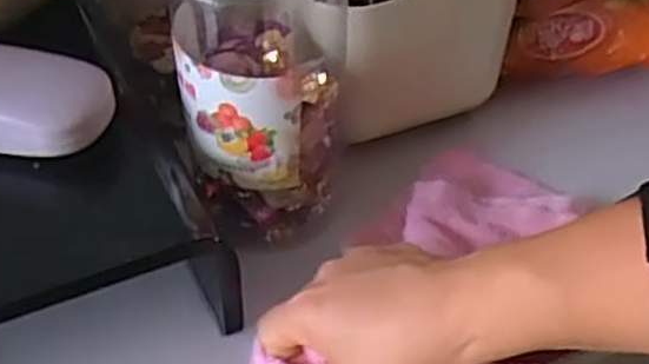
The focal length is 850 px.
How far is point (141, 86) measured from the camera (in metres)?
0.577

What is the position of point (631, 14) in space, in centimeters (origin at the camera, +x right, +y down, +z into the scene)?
(22.1, -12.0, 63.3)

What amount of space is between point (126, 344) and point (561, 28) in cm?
38.9

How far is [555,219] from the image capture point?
0.532m

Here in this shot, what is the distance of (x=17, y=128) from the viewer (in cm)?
43.3

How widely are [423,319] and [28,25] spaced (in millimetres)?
310

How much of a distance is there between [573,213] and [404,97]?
130 millimetres

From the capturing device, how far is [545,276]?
0.368 m

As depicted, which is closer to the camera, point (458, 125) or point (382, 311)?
point (382, 311)

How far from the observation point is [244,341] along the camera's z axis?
0.485m

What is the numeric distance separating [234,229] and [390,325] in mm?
158

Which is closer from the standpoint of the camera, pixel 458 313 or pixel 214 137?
pixel 458 313

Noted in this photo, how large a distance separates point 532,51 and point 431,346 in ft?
1.068

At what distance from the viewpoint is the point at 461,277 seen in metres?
0.391

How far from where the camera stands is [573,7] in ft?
2.106

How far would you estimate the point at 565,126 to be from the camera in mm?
671

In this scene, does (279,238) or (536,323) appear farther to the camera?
(279,238)

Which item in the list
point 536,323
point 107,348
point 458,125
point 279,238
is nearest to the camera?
point 536,323

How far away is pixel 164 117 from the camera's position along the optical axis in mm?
588

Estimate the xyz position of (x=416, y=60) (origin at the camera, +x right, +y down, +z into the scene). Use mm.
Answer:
(58, -77, 547)

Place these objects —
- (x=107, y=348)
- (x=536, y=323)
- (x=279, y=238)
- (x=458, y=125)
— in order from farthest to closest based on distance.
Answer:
1. (x=458, y=125)
2. (x=279, y=238)
3. (x=107, y=348)
4. (x=536, y=323)

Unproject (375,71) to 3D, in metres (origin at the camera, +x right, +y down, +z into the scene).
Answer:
(0.031, -0.069, 0.539)

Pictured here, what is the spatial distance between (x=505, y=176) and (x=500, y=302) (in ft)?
0.689
